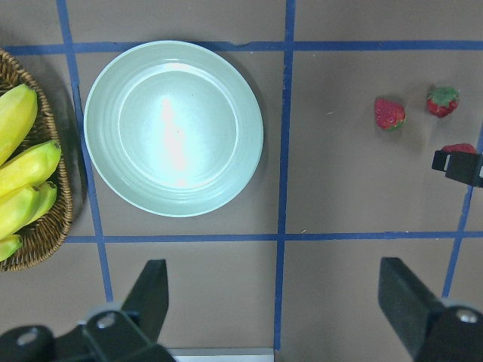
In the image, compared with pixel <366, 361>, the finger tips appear higher.
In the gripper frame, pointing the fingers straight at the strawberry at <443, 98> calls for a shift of 19.5 centimeters right and 7.9 centimeters up.
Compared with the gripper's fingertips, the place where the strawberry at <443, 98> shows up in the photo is higher.
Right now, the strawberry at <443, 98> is 32.5 centimeters from the gripper tips.
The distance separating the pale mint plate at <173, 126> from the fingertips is 28.3 centimeters.
